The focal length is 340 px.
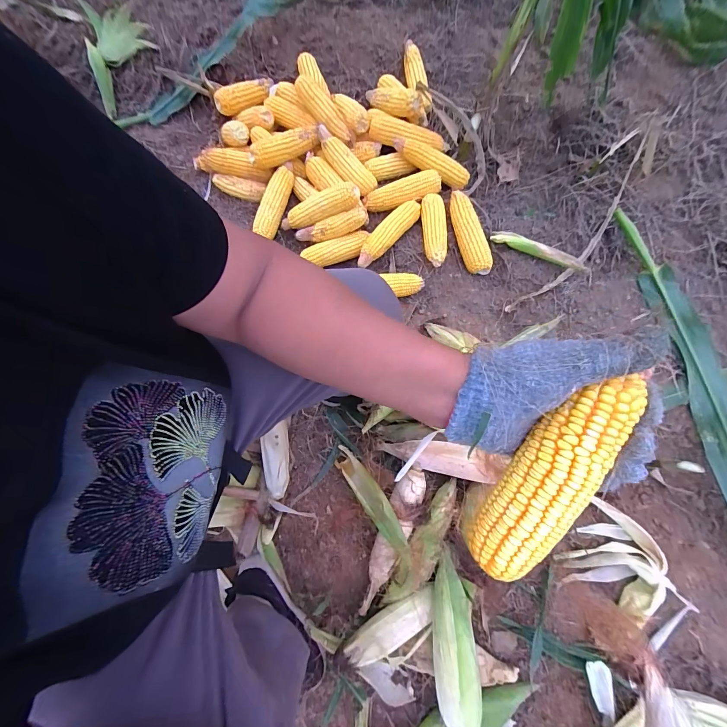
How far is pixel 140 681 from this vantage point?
304 mm

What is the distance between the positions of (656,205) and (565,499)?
39.66 inches

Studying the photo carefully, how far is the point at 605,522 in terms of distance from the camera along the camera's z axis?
0.66m

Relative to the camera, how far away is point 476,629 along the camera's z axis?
2.121 ft

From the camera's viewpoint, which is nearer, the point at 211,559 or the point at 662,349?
the point at 211,559

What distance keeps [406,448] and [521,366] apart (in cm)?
47.2

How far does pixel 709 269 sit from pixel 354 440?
92.0 centimetres

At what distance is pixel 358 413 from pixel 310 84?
840 mm

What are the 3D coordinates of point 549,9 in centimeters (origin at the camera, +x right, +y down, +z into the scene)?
(50.3, -96.0, 90.8)

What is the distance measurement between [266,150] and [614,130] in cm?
87.9

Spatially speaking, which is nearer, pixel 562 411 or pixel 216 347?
pixel 562 411

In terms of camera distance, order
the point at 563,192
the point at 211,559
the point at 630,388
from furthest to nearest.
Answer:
the point at 563,192, the point at 211,559, the point at 630,388

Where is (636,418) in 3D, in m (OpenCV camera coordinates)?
(0.181, 0.036, 0.222)

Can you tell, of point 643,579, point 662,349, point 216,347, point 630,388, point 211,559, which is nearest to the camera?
point 630,388

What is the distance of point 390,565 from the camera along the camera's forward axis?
0.61 meters

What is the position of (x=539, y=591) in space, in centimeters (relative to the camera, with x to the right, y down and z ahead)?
(33.8, 43.9, 64.4)

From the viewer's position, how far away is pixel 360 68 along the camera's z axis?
3.132ft

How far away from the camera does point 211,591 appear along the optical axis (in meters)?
0.40

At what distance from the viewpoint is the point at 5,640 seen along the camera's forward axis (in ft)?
0.51

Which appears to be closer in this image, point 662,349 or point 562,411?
point 562,411

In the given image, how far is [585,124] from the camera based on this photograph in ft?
2.84

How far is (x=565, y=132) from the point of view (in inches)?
34.71

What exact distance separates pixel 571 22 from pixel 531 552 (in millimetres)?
952
